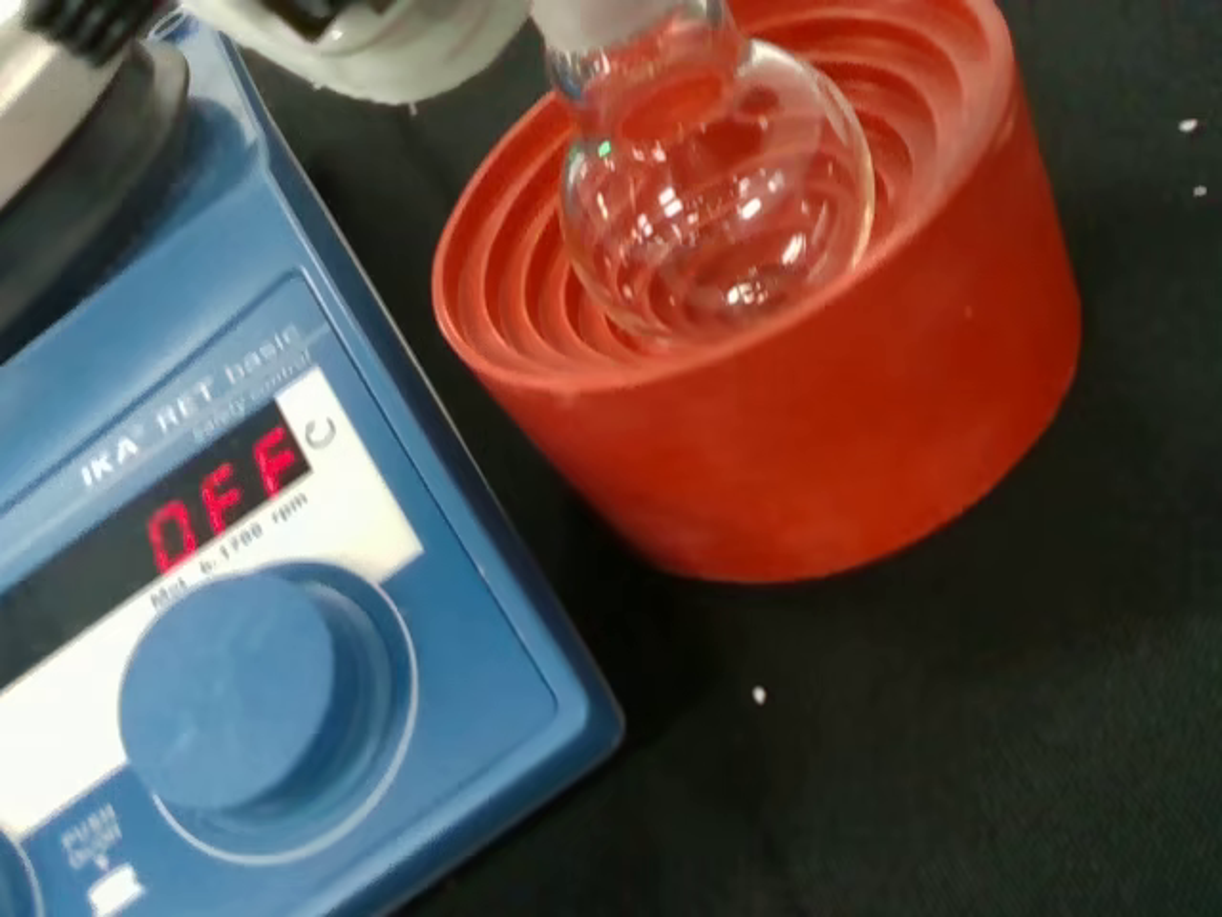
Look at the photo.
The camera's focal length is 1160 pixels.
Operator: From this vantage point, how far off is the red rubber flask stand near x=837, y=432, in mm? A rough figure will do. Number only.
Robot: 157
